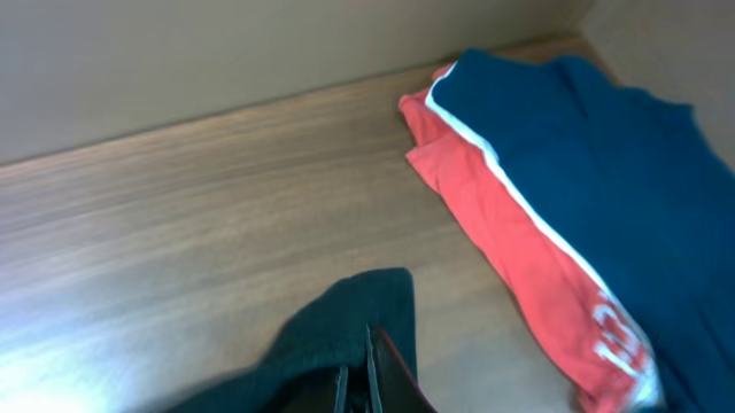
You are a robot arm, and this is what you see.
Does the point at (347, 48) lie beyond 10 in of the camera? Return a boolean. True
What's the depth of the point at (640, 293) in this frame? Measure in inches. About 16.4 in
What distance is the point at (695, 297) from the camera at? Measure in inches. About 16.2 in
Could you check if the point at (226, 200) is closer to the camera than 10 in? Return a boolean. False
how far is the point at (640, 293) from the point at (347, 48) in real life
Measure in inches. About 18.0 in
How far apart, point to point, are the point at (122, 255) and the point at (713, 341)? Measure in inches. About 26.0 in
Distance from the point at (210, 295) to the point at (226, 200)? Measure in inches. About 4.6 in
